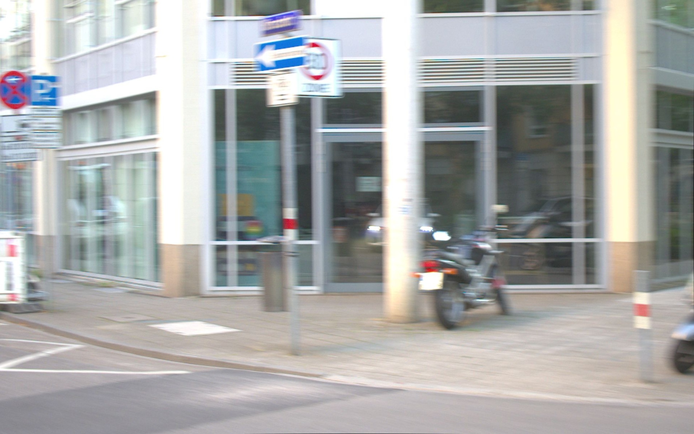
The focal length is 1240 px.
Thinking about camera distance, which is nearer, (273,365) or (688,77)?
(273,365)

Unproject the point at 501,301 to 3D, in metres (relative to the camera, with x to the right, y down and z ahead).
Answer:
(1.89, 1.07, 14.94)

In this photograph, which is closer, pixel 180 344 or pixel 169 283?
pixel 180 344

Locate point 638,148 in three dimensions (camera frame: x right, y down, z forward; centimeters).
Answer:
(417, -90, 1757)

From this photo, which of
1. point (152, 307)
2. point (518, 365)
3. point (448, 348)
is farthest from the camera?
point (152, 307)

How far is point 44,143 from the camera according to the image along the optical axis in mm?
16730

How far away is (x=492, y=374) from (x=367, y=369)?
1.17 m

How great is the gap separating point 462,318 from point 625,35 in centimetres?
581

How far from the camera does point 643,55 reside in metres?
17.5

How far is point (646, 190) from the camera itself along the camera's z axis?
57.8 ft

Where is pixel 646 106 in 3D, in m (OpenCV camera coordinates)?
(4.29, -1.49, 17.60)

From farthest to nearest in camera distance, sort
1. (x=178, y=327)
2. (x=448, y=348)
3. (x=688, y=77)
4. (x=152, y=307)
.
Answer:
(x=688, y=77)
(x=152, y=307)
(x=178, y=327)
(x=448, y=348)

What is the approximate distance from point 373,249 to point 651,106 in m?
4.48

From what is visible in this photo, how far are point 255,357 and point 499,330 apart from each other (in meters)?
3.23

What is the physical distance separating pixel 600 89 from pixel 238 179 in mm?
5359

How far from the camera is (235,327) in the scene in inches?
585

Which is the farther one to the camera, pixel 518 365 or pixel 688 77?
pixel 688 77

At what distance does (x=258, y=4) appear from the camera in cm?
1997

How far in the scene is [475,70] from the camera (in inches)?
702

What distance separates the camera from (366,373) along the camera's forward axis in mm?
11517

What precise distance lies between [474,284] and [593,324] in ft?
6.29

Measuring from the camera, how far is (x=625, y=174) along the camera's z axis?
17654 mm

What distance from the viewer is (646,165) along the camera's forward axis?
1761 centimetres
